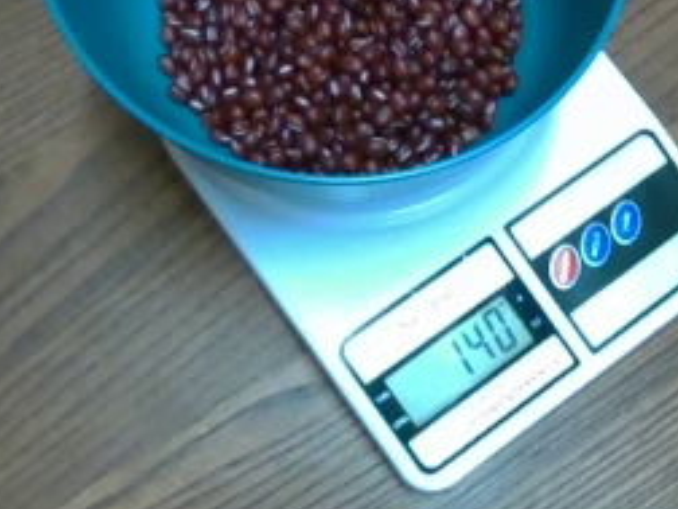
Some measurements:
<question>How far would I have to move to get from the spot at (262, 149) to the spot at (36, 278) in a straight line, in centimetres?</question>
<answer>10.4</answer>
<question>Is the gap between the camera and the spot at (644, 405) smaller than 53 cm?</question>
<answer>Yep</answer>
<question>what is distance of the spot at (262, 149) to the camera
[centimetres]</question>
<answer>28.6</answer>
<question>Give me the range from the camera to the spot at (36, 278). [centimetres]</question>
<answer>32.9</answer>
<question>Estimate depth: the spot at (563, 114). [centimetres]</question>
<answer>31.6</answer>
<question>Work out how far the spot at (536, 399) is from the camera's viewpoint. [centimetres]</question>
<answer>29.6</answer>
